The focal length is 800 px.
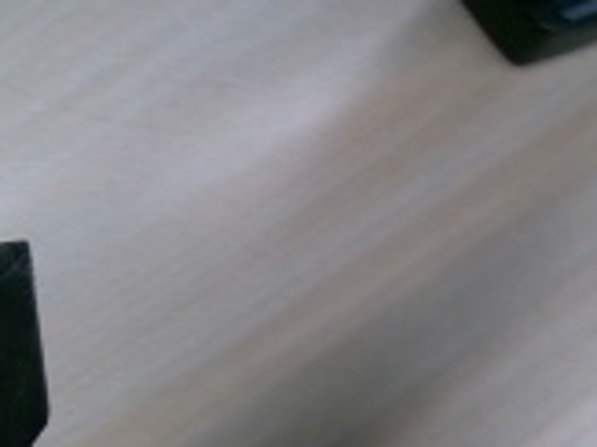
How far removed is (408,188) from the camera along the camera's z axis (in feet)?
0.56

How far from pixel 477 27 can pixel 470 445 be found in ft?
0.31

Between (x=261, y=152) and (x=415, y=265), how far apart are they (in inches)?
1.60

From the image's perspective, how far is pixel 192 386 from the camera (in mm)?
157

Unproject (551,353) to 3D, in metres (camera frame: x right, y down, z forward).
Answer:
(0.053, 0.027, 0.162)

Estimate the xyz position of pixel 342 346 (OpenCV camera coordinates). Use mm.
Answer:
(9, 25, 161)

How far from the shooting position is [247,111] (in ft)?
0.57

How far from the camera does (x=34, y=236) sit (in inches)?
6.45

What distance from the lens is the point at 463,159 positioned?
0.568ft

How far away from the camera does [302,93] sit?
0.18 metres

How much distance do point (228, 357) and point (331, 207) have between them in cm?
3.8

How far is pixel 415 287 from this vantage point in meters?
0.17

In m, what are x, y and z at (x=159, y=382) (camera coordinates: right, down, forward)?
(-0.027, 0.031, 0.157)

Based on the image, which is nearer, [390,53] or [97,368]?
[97,368]

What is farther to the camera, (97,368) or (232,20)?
(232,20)

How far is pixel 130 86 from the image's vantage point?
17.4 centimetres

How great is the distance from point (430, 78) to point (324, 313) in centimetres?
5.8

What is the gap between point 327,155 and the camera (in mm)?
172

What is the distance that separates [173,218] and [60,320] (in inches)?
1.19

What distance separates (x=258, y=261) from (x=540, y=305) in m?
0.06
